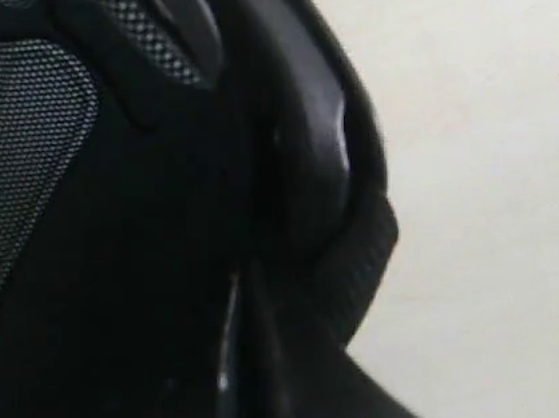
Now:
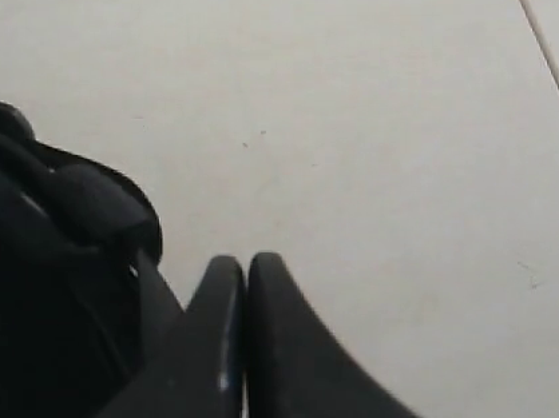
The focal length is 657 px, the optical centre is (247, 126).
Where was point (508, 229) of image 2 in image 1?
[549, 40]
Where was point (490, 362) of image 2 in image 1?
[521, 179]
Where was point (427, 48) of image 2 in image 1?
out of view
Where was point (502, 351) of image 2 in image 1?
[534, 168]
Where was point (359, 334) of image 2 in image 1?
[384, 146]
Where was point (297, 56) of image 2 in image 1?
out of view
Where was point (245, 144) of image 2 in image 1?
out of view
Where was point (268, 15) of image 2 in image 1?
out of view
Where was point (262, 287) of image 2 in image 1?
on the gripper
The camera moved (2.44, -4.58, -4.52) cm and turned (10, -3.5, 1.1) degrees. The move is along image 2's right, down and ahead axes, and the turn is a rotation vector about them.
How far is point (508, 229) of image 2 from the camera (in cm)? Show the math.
In image 1: (549, 40)
Lens distortion: small
Corrected for the turn = (549, 40) rotated by (-10, 3.5, -1.1) degrees = (596, 148)
Shift in x = 596 - 508 = 88 px
Pixels from centre = 596 - 247 = 349 px
Depth = (focal length * move right - pixels from centre * move ahead) / shift = (657 * 2.44 - 349 * (-4.52)) / 88 = (1603.08 - (-1577.48)) / 88 = 3180.56 / 88 = 36.1 cm
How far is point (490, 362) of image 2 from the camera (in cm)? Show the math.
In image 1: (521, 179)
Lens distortion: small
Corrected for the turn = (521, 179) rotated by (-10, 3.5, -1.1) degrees = (581, 295)
Shift in x = 581 - 490 = 91 px
Pixels from centre = 581 - 247 = 334 px
Depth = (focal length * move right - pixels from centre * move ahead) / shift = (657 * 2.44 - 334 * (-4.52)) / 91 = (1603.08 - (-1509.68)) / 91 = 3112.76 / 91 = 34.2 cm
